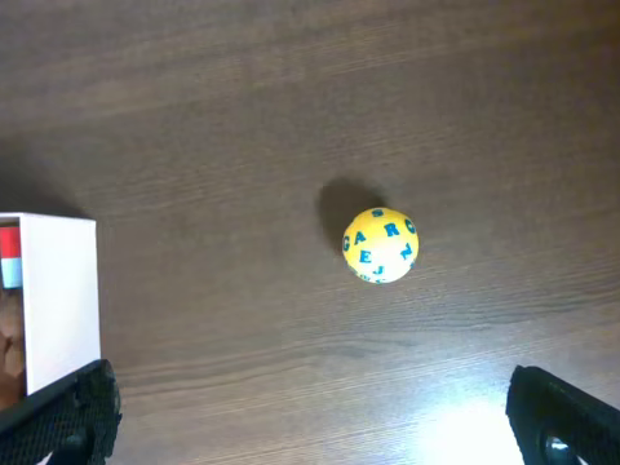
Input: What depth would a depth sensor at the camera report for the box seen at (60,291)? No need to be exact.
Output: 332 millimetres
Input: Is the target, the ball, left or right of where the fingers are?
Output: right
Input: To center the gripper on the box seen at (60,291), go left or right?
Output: left
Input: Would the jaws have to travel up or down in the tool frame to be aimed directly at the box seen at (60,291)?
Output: down
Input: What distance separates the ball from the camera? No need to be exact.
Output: 342 millimetres
